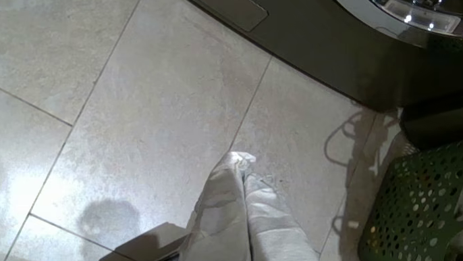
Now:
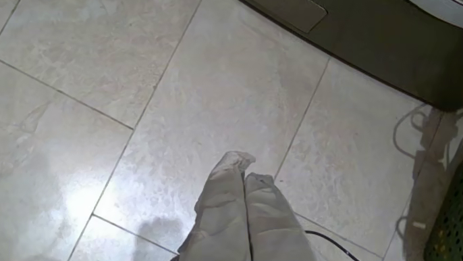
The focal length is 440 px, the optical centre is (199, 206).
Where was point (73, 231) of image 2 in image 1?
[9, 232]
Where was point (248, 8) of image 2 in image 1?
[191, 4]
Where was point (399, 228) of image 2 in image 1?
[335, 225]
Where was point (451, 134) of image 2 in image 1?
[383, 134]
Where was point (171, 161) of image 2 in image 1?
[112, 159]
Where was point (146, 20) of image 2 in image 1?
[85, 12]
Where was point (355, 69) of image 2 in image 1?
[295, 70]
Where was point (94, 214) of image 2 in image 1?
[31, 213]
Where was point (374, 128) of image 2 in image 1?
[313, 127]
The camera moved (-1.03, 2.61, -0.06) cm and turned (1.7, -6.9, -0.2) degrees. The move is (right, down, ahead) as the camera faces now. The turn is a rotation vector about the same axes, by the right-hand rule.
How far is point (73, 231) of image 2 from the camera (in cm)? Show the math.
Match in image 1: (9, 232)
Lens distortion: small
Without the rotation = (9, 232) rotated by (-1.7, 6.9, 0.2) degrees = (69, 243)
Parallax in y = 243 - 231 = 12 px
Pixels from centre = 243 - 206 = 37 px
Depth = (focal length * move down - pixels from centre * move ahead) / parallax = (440 * 2.61 - 37 * (-0.06)) / 12 = (1148.4 - (-2.22)) / 12 = 1150.62 / 12 = 95.9 cm
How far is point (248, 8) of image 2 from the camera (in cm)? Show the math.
Match in image 1: (191, 4)
Lens distortion: small
Without the rotation = (191, 4) rotated by (-1.7, 6.9, 0.2) degrees = (245, 19)
Parallax in y = 19 - 8 = 11 px
Pixels from centre = 19 - 206 = -187 px
Depth = (focal length * move down - pixels from centre * move ahead) / parallax = (440 * 2.61 - (-187) * (-0.06)) / 11 = (1148.4 - 11.22) / 11 = 1137.18 / 11 = 103.4 cm
